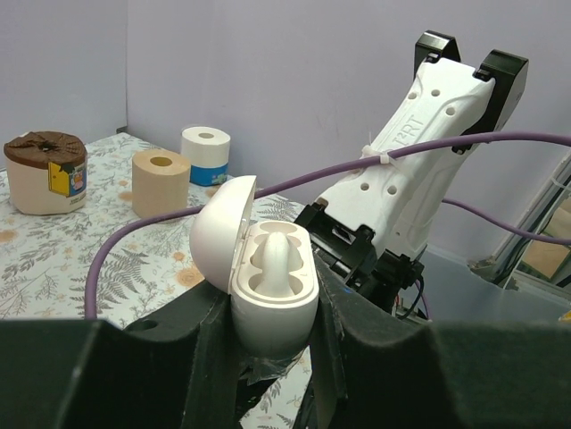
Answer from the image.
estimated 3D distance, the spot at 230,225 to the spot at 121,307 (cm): 46.7
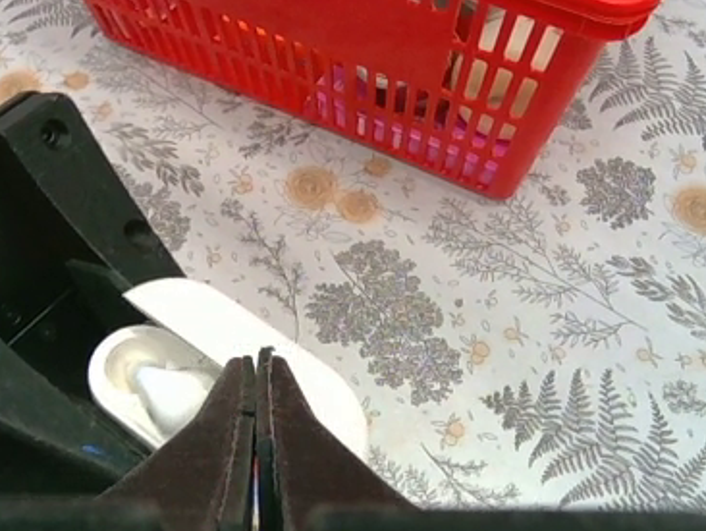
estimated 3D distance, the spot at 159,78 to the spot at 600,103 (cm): 36.6
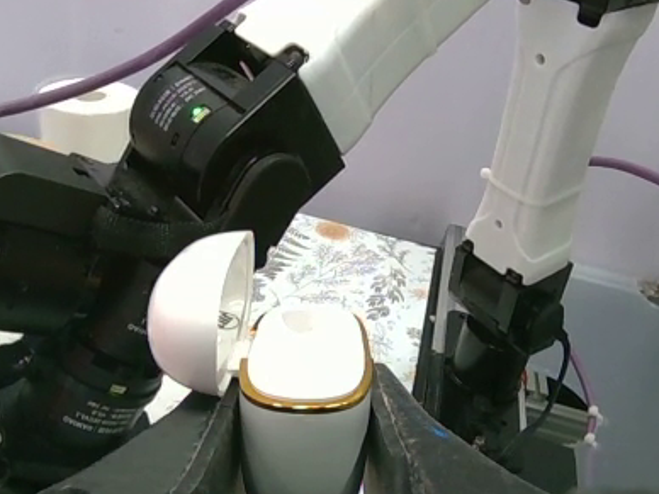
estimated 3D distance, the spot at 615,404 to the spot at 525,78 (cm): 34.9
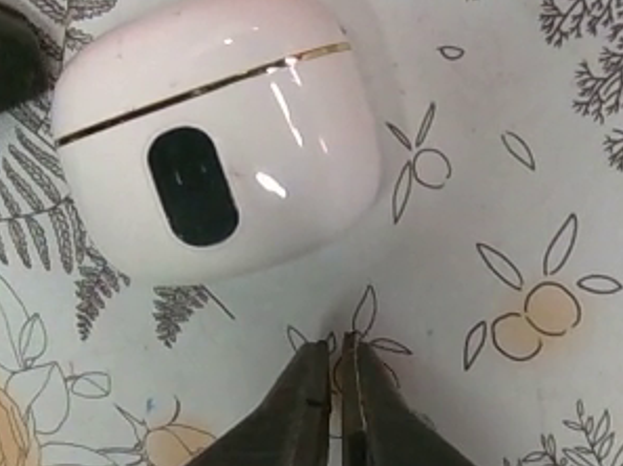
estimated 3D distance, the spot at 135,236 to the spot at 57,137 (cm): 2.1
